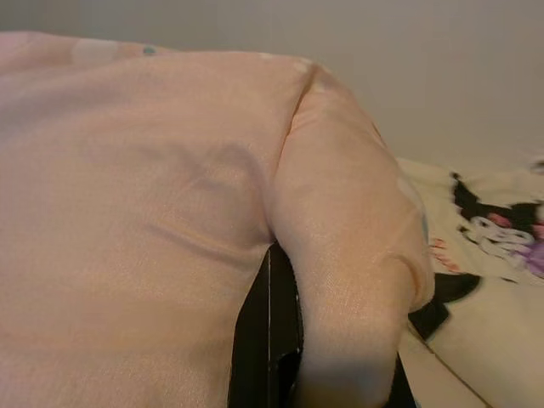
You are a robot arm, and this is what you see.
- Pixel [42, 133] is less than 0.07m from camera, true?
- no
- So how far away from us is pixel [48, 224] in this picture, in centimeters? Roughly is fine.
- Pixel [48, 224] sits about 10cm away.
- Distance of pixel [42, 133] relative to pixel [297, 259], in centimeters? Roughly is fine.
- ~11cm
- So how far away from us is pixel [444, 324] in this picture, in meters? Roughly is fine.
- Approximately 0.50m.
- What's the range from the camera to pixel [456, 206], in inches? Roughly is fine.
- 30in from the camera.
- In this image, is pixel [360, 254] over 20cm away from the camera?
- no
